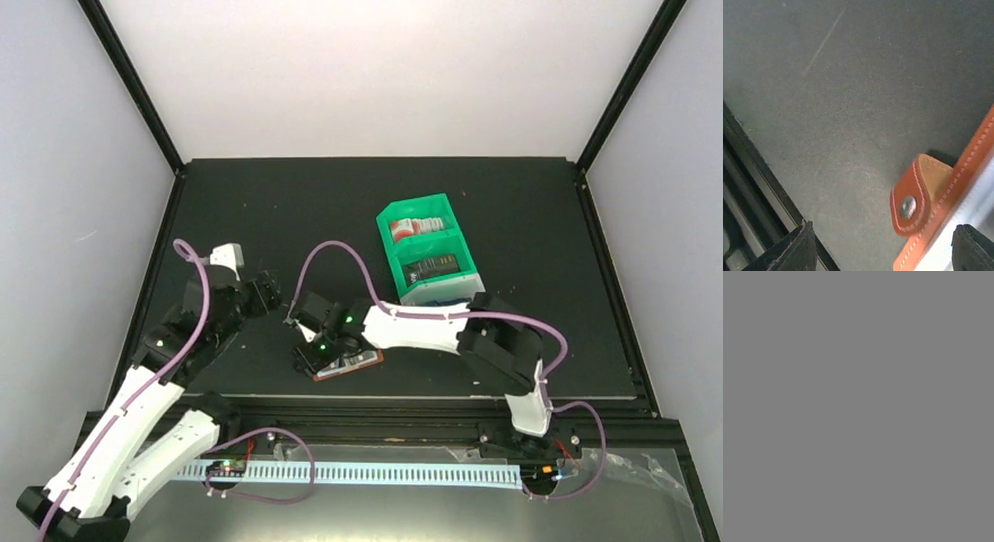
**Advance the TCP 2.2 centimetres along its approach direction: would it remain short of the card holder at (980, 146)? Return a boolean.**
true

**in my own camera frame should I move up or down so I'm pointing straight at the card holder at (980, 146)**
up

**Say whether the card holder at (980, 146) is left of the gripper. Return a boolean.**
false

